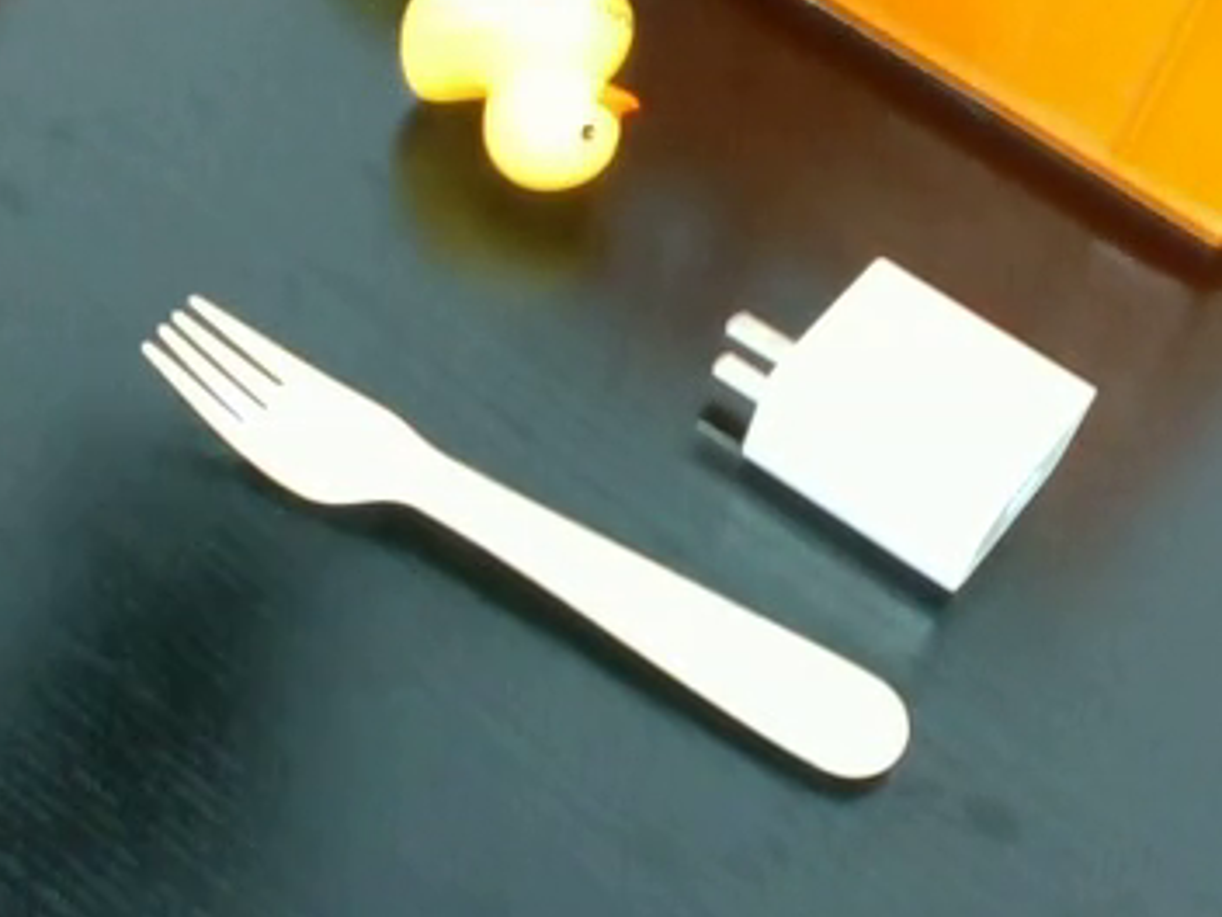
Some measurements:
If a hook dragged the white charger horizontally until it lined up with the picture's centre, would it move right or left? Left.
Viewed upside down, would the pale handle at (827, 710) look higher in the photo than the white charger? Yes.
If you slide a sheet of paper down over the printed photo from its top edge, which of the pale handle or the white charger gets hidden first? The white charger.
